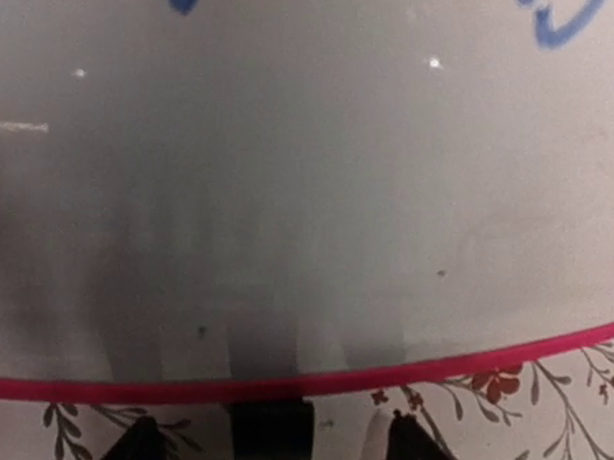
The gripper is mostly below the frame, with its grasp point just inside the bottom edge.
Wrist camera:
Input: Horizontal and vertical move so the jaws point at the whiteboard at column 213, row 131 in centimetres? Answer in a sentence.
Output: Translate 0.7 cm to the left and 7.3 cm up.
